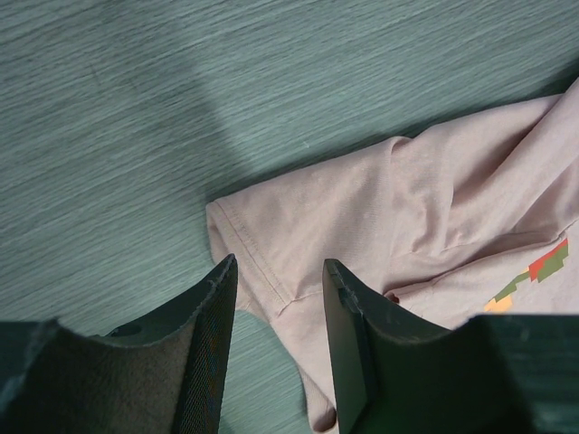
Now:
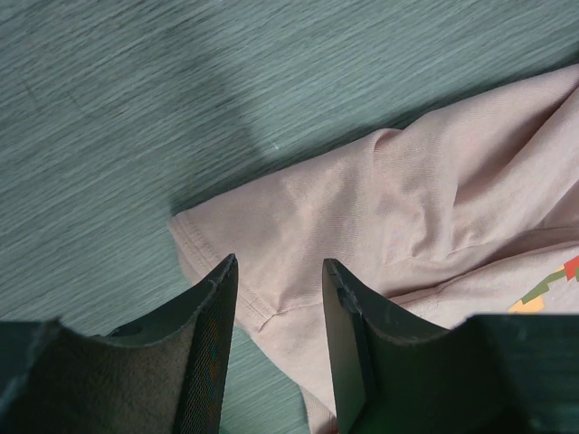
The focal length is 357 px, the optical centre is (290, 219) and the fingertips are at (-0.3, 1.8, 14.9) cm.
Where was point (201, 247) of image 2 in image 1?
[239, 230]
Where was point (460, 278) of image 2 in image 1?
[450, 273]
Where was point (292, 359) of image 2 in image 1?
[304, 345]
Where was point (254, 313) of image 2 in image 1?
[276, 298]
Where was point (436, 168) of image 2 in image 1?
[440, 172]
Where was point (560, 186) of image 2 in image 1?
[530, 196]
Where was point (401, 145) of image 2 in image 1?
[412, 150]
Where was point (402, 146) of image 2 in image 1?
[413, 152]
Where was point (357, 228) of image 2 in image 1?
[376, 219]
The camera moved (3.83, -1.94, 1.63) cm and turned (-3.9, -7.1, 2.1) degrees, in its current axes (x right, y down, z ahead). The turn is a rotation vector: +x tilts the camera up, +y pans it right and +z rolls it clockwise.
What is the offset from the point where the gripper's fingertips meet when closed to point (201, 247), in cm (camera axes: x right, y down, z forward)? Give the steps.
In image 1: (239, 230)
Lens distortion: small
Without the rotation = (239, 230) rotated by (3.9, 7.1, -2.1) degrees = (284, 207)
Parallax in x = 284 − 201 = 83 px
Pixels from centre = 284 − 290 = -6 px
Depth = (focal length × move right − pixels from centre × move ahead) / parallax = (357 × 3.83 − (-6) × 1.63) / 83 = (1367.31 − (-9.78)) / 83 = 1377.09 / 83 = 16.6 cm
Right of the camera = (x − centre x) × depth / focal length = (201 − 290) × 16.6 / 357 = -4.1 cm
Down from the camera = (y − centre y) × depth / focal length = (247 − 219) × 16.6 / 357 = 1.3 cm
Offset = (right, down, depth) − fingertips = (-4.1, 1.3, 16.6) − (-0.3, 1.8, 14.9) = (-3.8, -0.5, 1.7) cm
Would closing now pinch that exact spot? maybe
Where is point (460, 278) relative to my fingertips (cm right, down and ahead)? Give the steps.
In image 1: (450, 273)
Lens distortion: small
Without the rotation = (450, 273) rotated by (3.9, 7.1, -2.1) degrees = (507, 244)
Parallax in x = 507 − 460 = 47 px
Pixels from centre = 507 − 290 = 217 px
Depth = (focal length × move right − pixels from centre × move ahead) / parallax = (357 × 3.83 − 217 × 1.63) / 47 = (1367.31 − 353.71) / 47 = 1013.6 / 47 = 21.6 cm
Right of the camera = (x − centre x) × depth / focal length = (460 − 290) × 21.6 / 357 = 10.3 cm
Down from the camera = (y − centre y) × depth / focal length = (278 − 219) × 21.6 / 357 = 3.6 cm
Offset = (right, down, depth) − fingertips = (10.3, 3.6, 21.6) − (-0.3, 1.8, 14.9) = (10.6, 1.8, 6.7) cm
Would closing now pinch that exact spot? no
